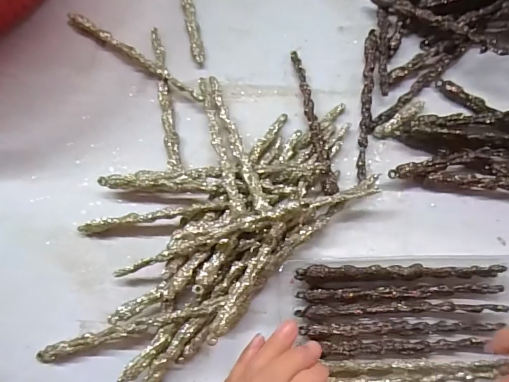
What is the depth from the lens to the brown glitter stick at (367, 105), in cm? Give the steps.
Edges: (372, 29), (362, 181)
Real size across the line of sight ~ 13.1 cm
Size in pixels = sqrt((372 - 362)**2 + (181 - 29)**2) = 152 px
Focal length ~ 390 px
Distance = focal length * real size / size in pixels = 390 * 13.1 / 152 = 33.6 cm
